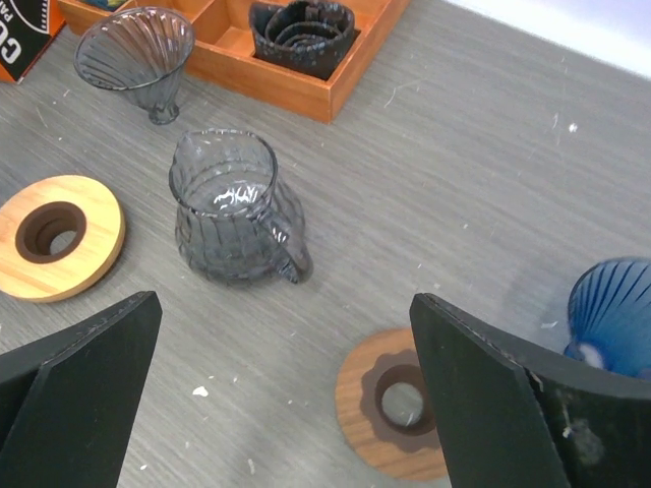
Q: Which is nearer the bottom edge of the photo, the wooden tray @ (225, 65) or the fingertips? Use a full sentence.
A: The fingertips are closer to the bottom edge than the wooden tray @ (225, 65).
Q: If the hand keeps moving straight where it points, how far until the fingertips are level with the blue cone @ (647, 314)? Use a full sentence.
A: The gripper's remaining advance to be level with the blue cone @ (647, 314) is 3 inches.
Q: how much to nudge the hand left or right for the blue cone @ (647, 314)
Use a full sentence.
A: To line the gripper up with the blue cone @ (647, 314), it needs to move 9 inches to the right.
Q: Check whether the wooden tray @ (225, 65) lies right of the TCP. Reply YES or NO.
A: NO.
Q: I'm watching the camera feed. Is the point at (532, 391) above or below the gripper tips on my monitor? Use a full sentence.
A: In the picture, the point at (532, 391) is below the gripper tips.
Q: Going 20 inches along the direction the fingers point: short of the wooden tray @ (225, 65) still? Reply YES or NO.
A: NO.
